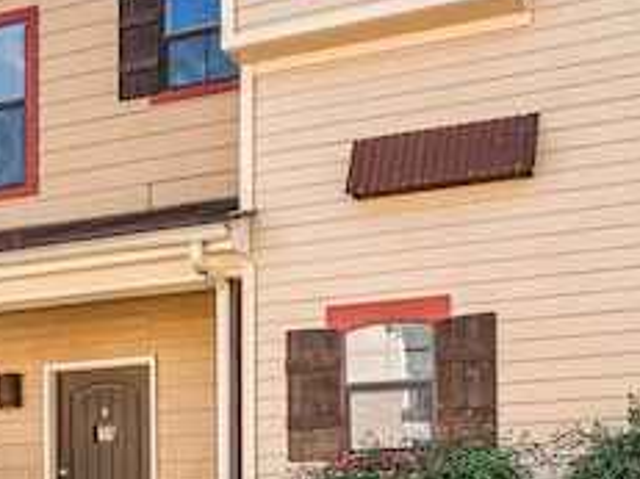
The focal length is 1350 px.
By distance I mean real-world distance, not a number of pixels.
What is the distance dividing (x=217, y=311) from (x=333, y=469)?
81.2 inches

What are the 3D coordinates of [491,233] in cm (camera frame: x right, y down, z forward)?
(115, -3, 930)

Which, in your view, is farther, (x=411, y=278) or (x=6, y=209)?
(x=6, y=209)

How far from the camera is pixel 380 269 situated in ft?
31.4

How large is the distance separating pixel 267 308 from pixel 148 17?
9.65ft

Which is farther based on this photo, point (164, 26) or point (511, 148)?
point (164, 26)

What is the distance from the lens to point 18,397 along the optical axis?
11.7m

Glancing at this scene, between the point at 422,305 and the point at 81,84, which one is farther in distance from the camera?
the point at 81,84

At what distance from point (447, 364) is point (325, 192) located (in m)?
1.57

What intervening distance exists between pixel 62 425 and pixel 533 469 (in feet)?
15.1

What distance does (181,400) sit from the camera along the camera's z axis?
36.4ft

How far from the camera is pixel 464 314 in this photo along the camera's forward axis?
9.28m

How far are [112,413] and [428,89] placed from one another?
4032 mm

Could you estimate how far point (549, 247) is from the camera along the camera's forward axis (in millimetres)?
9127

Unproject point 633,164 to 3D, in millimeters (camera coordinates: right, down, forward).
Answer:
(2022, -480, 9023)

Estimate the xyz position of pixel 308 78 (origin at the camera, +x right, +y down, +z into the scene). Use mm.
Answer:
(-89, -1181, 10055)

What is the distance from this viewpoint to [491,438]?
9.05m

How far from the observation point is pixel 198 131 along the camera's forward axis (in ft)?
36.1

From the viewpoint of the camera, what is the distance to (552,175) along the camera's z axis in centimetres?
920

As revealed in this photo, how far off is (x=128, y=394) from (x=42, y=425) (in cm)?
85

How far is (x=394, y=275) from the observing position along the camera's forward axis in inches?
375
